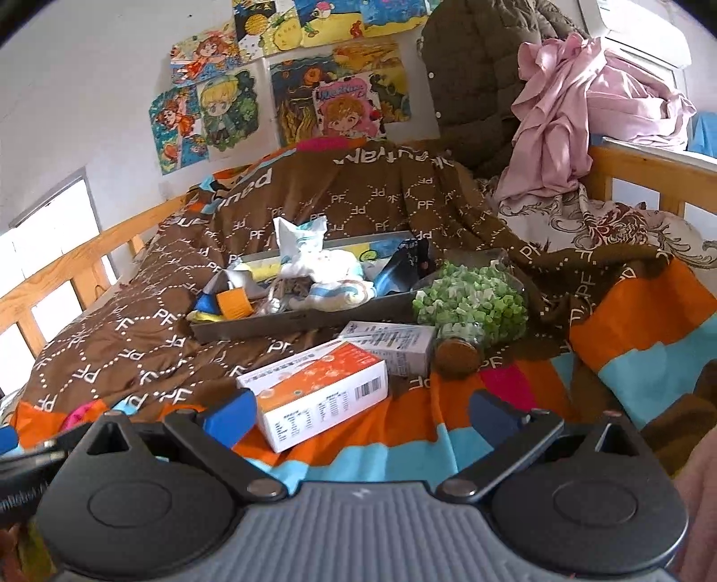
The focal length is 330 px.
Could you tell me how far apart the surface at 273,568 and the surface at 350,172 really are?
34.5 inches
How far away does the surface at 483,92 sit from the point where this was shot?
29.4 inches
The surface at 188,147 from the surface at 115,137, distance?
17.6 inches
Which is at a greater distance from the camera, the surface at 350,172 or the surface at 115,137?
The surface at 115,137
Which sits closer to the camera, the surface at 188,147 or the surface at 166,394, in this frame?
The surface at 166,394
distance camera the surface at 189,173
48.0 inches
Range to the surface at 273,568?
1.4 inches
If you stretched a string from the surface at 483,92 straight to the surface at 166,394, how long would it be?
39.6 inches
